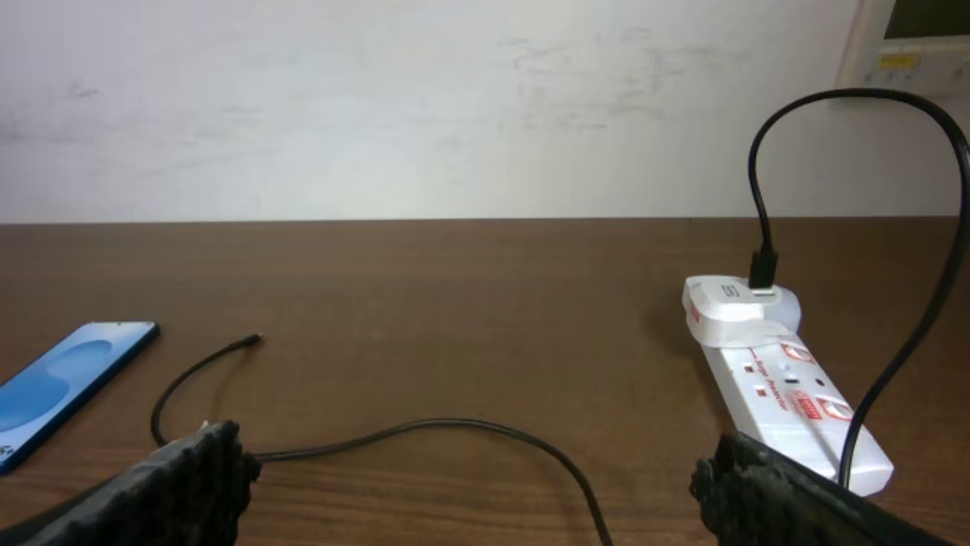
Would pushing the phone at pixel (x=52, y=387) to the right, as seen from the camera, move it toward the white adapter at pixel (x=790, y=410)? yes
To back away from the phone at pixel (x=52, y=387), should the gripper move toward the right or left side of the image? right
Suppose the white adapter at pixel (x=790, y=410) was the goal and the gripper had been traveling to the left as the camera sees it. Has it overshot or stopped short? overshot
